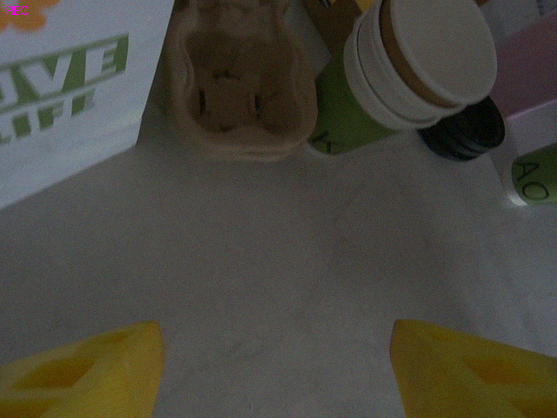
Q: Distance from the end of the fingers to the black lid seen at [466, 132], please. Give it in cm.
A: 34.3 cm
